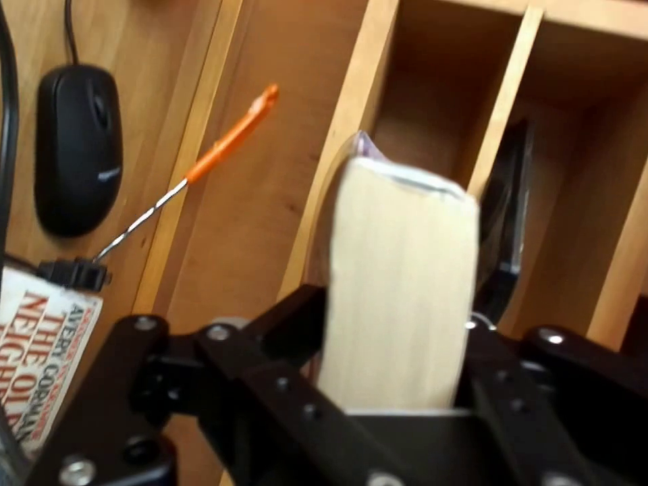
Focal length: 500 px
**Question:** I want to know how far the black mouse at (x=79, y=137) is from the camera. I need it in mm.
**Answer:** Approximately 277 mm

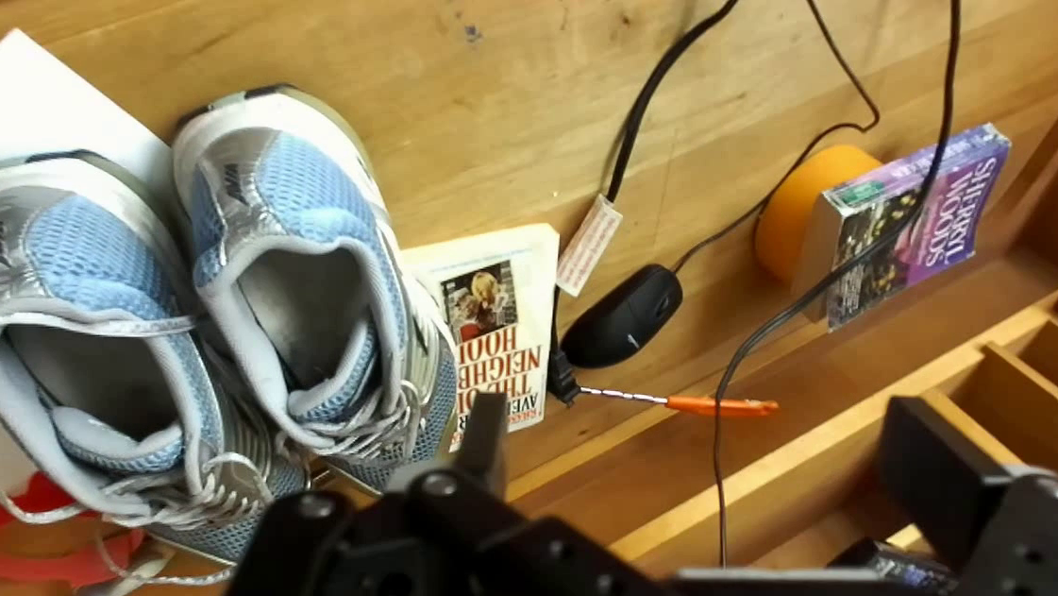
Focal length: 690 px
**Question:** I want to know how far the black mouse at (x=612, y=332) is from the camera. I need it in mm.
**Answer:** Approximately 521 mm

